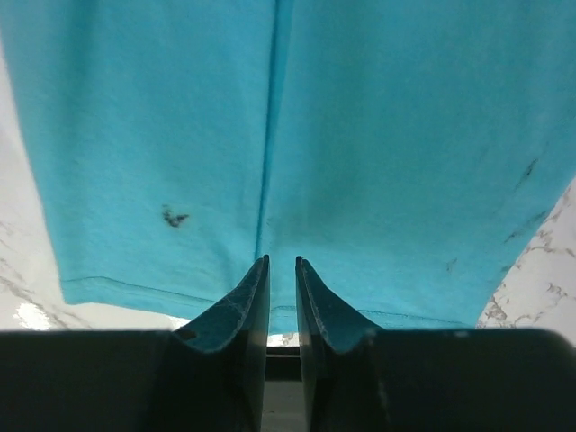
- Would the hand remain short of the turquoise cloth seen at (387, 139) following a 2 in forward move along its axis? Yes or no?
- no
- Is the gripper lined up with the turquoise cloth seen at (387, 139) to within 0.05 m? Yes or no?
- no
